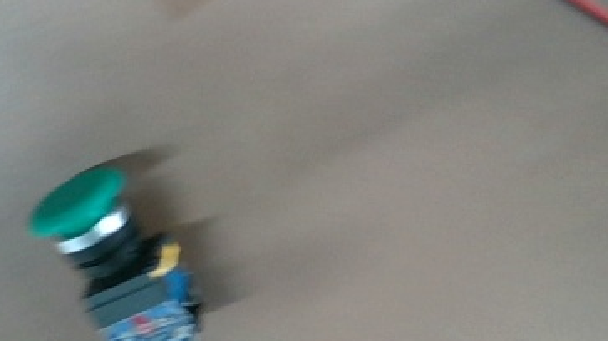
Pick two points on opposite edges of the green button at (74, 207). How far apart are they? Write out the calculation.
Physical size ~ 3.7 cm
Endpoints: (40, 235), (119, 171)
Size in the image = sqrt((119 - 40)**2 + (235 - 171)**2) = 102 px
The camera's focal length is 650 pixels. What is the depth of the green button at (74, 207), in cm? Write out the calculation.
Distance = focal length * physical size / size in the image = 650 * 3.7 / 102 = 23.6 cm
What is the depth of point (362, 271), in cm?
27.5
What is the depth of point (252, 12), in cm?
23.7
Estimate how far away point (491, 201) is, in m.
0.260
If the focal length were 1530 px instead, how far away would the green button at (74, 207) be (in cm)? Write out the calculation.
Distance = focal length * physical size / size in the image = 1530 * 3.7 / 102 = 55.5 cm
